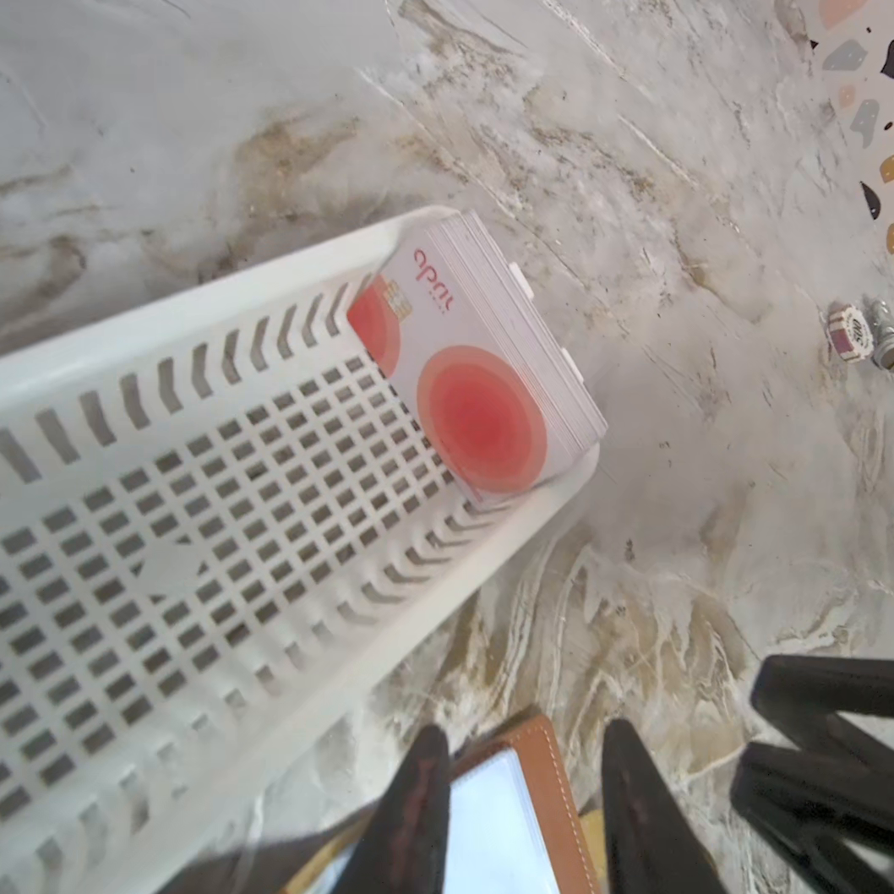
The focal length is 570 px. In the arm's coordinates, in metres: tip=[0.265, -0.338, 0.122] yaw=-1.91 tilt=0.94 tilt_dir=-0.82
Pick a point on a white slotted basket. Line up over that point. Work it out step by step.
White slotted basket: pixel (82, 574)
Spot straight below the gripper: (334, 710)
Error right in the picture ≈ -0.073 m
Error up in the picture ≈ 0.036 m
Picture right, in the arm's axes = (cos(yaw), sin(yaw)) = (cos(-1.91), sin(-1.91)) = (-0.333, -0.943)
Picture up, in the arm's axes = (-sin(yaw), cos(yaw)) = (0.943, -0.333)
Move = error right × picture right + error up × picture up = -0.073 × (-0.333, -0.943) + 0.036 × (0.943, -0.333) = (0.058, 0.057) m
Target = tip + move = (0.265, -0.338) + (0.058, 0.057) = (0.323, -0.281) m
Distance to move = √(0.058² + 0.057²) = 0.081 m
Lined up already (within 0.02 m)? 0.081 ≥ 0.02, so no
